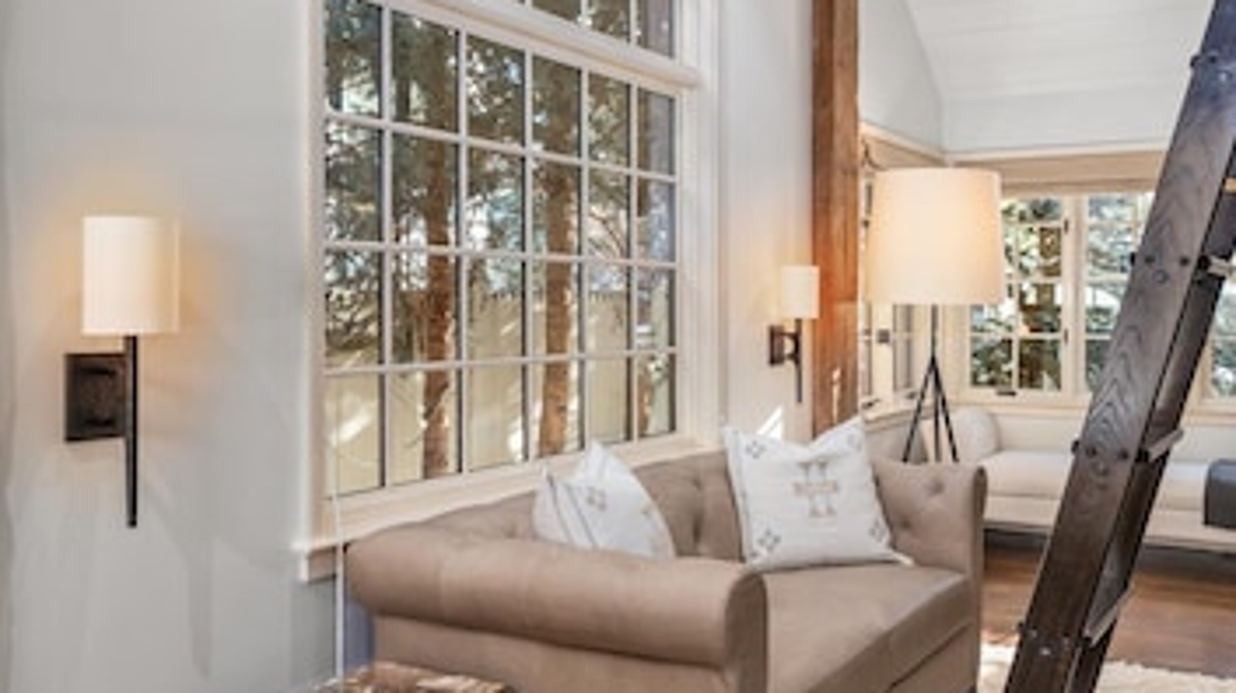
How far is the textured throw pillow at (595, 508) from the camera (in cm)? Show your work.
Edges: (533, 524), (668, 524)
True size ≈ 30.7 cm
Apparent size = 668 - 533 = 135 px
Focal length ≈ 1150 px
Depth = focal length × true size / apparent size = 1150 × 30.7 / 135 = 261.5 cm
